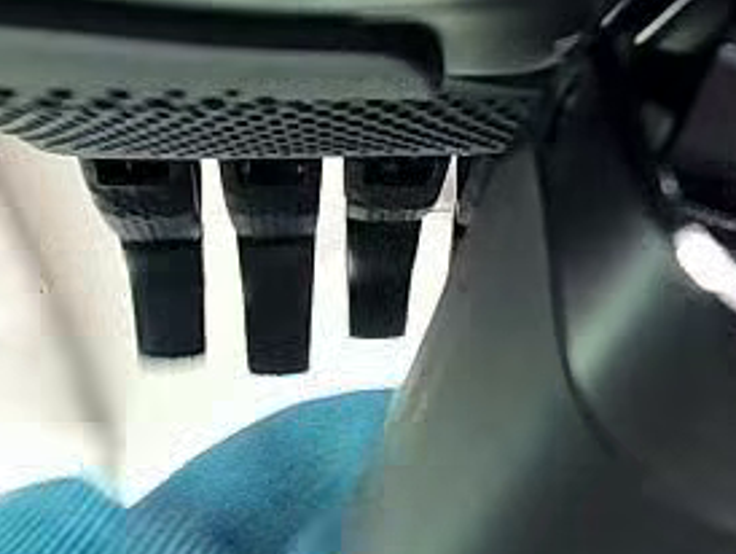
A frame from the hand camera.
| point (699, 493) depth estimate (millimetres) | 68 |
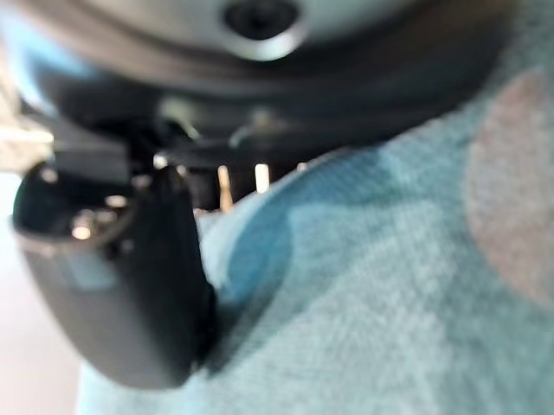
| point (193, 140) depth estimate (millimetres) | 64 |
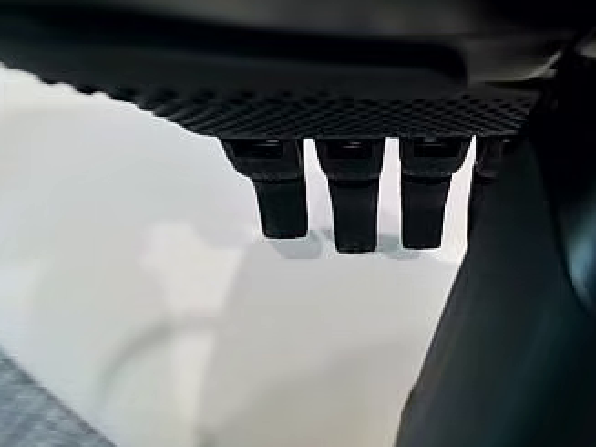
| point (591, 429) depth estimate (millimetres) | 68 |
